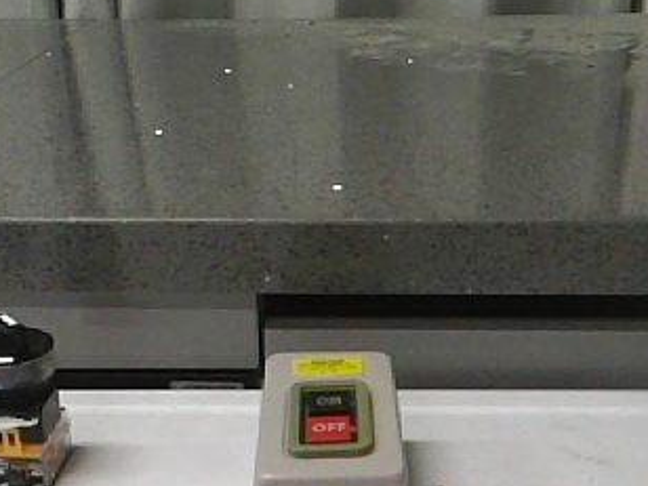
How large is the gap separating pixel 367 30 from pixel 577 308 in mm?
554

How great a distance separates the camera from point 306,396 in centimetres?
42.1

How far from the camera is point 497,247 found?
1.623 feet

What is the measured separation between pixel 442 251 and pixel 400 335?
0.056 meters

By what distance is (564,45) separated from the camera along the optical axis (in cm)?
92.2

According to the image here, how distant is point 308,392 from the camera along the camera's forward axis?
1.393ft

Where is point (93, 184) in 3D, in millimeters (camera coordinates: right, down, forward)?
(-123, -31, 555)

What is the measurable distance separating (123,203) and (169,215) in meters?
0.033

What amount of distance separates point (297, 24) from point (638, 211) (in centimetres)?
62.2

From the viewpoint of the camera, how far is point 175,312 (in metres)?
0.526

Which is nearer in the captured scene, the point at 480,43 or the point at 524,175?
the point at 524,175

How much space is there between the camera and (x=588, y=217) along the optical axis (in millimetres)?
494

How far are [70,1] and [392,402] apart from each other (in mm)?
817

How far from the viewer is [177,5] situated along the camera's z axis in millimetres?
1135

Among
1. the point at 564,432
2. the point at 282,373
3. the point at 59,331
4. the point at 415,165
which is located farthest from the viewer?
the point at 415,165

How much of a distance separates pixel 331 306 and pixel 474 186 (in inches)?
3.89

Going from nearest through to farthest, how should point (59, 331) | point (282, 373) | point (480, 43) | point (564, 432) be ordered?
point (282, 373), point (564, 432), point (59, 331), point (480, 43)

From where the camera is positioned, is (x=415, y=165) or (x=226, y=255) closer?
(x=226, y=255)

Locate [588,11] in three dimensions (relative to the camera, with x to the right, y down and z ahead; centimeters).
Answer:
(27.9, -24.4, 112.7)

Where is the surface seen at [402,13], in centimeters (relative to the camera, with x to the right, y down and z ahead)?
(8.7, -25.3, 117.4)

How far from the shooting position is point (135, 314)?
1.727 ft

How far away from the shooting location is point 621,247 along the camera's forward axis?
49.3cm
